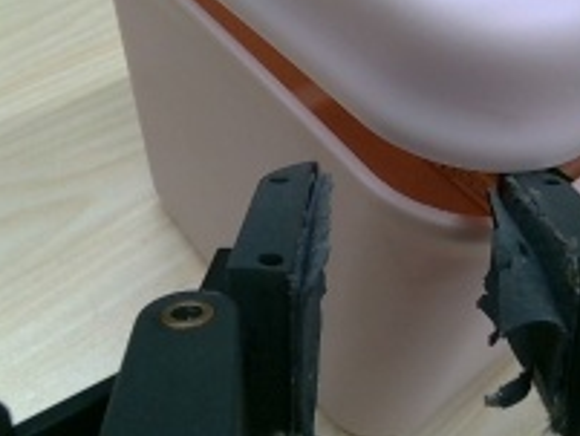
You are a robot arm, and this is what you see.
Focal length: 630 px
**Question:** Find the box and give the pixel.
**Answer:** [437, 27]

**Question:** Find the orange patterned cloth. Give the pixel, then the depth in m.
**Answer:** No orange patterned cloth visible.

